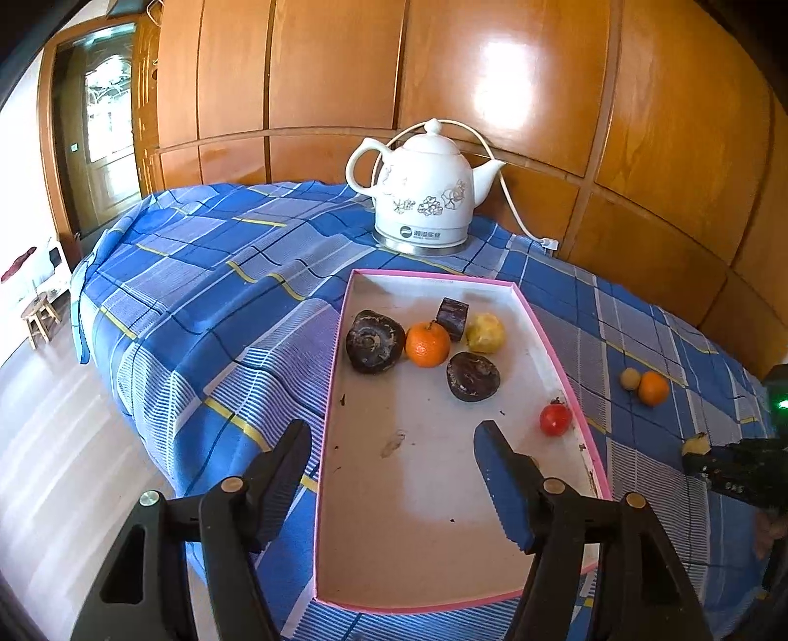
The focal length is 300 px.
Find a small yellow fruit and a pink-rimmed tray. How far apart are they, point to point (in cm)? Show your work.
Small yellow fruit: at (485, 335), depth ≈ 26.5 cm
Pink-rimmed tray: at (409, 535), depth ≈ 15.8 cm
Gap in the image plane ≈ 14.5 cm
Depth gap = 26.5 - 15.8 = 10.7 cm
Total distance = √(gap in the image plane² + depth gap²) = √(14.5² + 10.7²) = 18.0 cm
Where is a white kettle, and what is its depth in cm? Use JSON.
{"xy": [428, 192], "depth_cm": 36.6}
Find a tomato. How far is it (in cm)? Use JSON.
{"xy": [556, 417], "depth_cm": 20.5}
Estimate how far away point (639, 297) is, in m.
0.46
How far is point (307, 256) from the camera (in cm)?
37.8
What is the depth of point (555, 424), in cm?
20.5
